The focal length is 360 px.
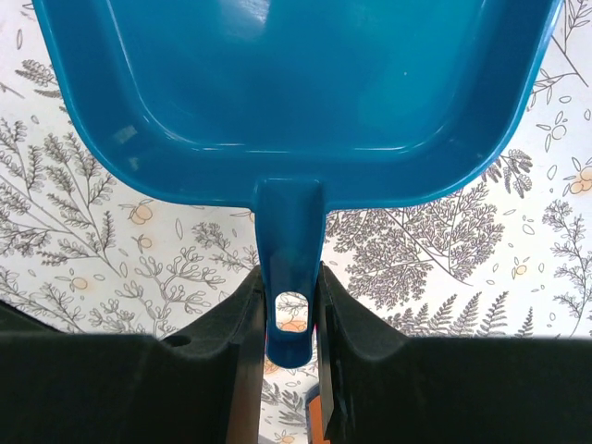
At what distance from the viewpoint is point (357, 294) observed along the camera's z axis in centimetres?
24.8

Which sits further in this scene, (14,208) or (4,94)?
(14,208)

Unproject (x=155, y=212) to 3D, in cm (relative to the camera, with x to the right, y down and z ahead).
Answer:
(-8.1, -0.8, 20.9)

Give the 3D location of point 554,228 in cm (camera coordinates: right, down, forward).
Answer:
(16.6, 0.2, 23.2)

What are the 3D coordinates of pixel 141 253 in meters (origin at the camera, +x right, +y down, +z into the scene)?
(-0.095, 0.017, 0.221)

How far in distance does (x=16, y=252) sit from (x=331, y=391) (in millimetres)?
218

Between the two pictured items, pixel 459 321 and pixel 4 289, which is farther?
pixel 459 321

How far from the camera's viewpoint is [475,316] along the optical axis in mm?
265

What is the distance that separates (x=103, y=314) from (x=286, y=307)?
0.404 feet

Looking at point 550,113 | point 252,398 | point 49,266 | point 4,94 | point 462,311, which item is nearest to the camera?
point 252,398

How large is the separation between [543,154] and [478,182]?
3.8cm

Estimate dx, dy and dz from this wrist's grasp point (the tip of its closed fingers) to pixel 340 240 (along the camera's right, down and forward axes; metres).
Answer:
(0.029, -0.010, 0.077)

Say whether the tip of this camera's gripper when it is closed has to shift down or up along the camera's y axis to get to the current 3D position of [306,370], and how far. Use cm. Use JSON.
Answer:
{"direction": "down", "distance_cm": 9.3}

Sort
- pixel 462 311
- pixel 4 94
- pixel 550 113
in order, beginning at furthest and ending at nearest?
pixel 462 311 → pixel 550 113 → pixel 4 94

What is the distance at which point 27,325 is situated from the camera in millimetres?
243

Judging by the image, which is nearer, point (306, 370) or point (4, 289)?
point (4, 289)

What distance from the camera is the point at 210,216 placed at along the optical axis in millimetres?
212

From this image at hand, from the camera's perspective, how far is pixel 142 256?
0.729 feet

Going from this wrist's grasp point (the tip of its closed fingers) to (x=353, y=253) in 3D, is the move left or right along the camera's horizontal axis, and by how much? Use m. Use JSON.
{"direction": "right", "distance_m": 0.038}

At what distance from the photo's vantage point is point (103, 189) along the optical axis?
20.0 cm

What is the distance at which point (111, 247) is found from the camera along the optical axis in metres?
0.218

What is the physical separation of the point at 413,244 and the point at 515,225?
2.61 inches

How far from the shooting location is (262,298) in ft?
0.380

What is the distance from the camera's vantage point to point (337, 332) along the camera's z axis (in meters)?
0.083

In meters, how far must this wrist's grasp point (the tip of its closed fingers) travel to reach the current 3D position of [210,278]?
0.101

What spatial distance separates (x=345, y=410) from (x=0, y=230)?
0.231 m

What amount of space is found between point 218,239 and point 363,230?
89 mm
